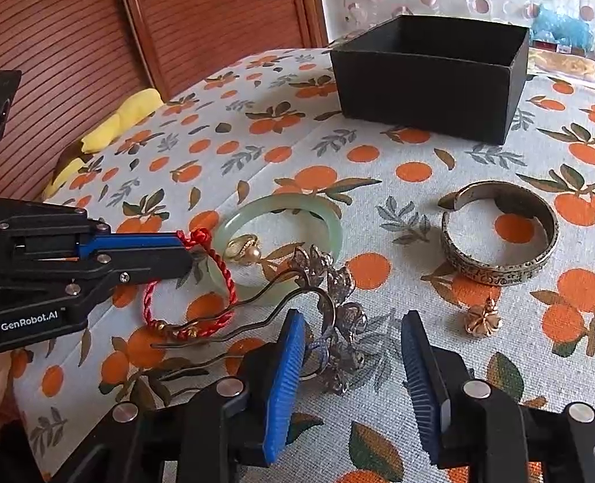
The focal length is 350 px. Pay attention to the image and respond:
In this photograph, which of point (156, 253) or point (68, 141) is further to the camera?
point (68, 141)

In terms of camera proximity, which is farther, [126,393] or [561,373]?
[126,393]

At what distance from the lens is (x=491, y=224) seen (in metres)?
0.157

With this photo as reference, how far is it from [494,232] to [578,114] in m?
0.169

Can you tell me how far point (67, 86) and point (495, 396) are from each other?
3.185 ft

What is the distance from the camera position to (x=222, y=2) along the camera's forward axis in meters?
0.918

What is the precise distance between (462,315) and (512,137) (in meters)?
0.146

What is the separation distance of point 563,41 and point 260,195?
6.469 feet

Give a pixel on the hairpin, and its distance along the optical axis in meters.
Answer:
(337, 306), 0.125 meters

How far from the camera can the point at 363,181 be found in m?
0.204

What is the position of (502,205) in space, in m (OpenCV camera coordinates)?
(0.107, -0.019, 0.163)

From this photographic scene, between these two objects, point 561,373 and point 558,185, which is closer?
point 561,373

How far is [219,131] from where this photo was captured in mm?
304

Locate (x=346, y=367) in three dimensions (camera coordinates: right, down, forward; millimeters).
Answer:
(17, 47, 125)

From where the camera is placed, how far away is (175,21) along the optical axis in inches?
32.33

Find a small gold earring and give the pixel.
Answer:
[481, 319]

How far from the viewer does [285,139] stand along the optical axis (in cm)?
26.2

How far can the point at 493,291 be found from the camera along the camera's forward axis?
0.436 feet

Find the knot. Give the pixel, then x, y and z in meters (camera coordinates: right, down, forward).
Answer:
(193, 238), at (-0.058, -0.001, 0.192)

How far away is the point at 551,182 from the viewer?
16.4 centimetres
